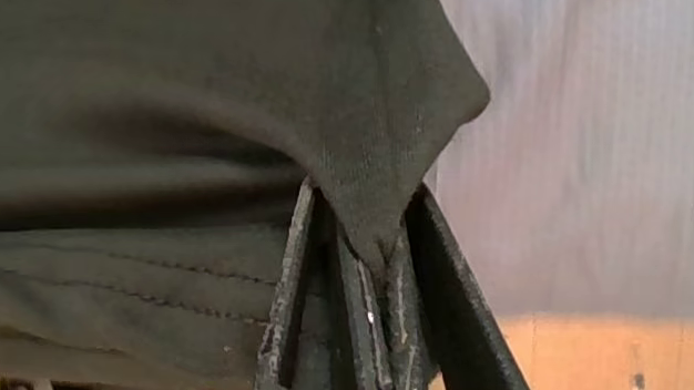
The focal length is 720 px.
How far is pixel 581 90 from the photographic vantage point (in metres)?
0.354

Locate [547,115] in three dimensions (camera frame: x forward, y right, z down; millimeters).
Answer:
(359, 98, -40)

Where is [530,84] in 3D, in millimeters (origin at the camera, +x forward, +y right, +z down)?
(354, 89, -54)

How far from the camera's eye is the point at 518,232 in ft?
1.253

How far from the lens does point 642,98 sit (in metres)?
0.355

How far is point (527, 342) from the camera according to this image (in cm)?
101.6

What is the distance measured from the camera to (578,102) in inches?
14.04

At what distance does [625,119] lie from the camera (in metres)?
0.358

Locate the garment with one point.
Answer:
[34,55]

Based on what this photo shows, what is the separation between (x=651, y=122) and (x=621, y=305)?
0.109 meters

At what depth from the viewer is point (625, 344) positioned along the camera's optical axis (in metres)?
1.014

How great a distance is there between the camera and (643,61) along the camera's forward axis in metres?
0.349
